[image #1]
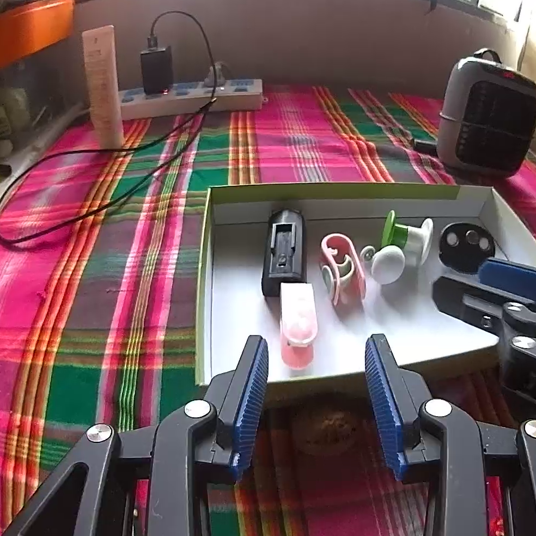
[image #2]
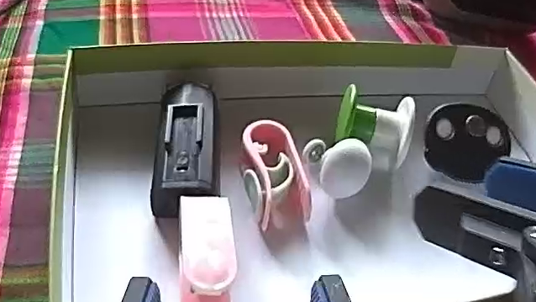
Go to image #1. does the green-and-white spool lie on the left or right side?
Right.

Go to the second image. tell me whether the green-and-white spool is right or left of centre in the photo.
Right.

